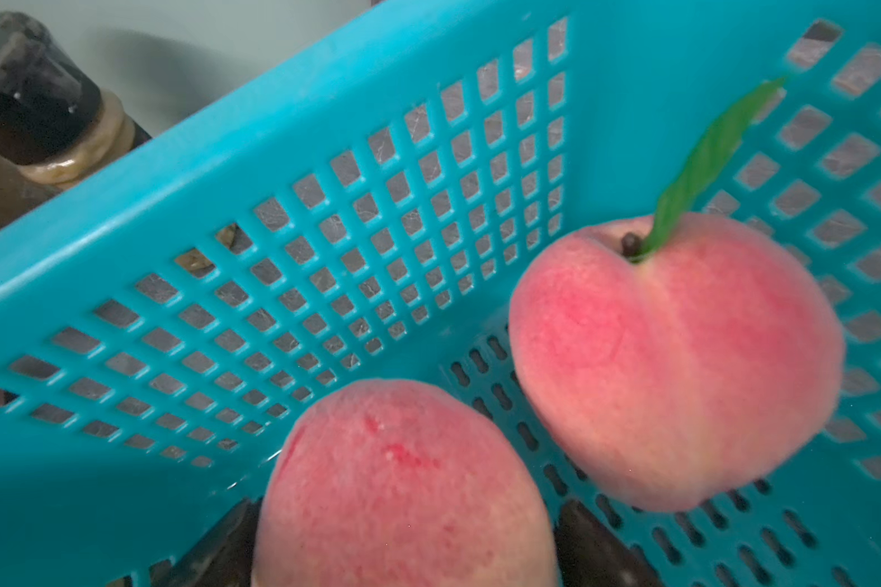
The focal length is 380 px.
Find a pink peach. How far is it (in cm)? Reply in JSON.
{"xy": [400, 491], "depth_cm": 7.2}
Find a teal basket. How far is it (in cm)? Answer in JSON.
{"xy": [230, 164], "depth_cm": 8.0}
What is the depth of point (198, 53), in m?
0.176
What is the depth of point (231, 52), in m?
0.179
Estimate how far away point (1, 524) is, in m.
0.094
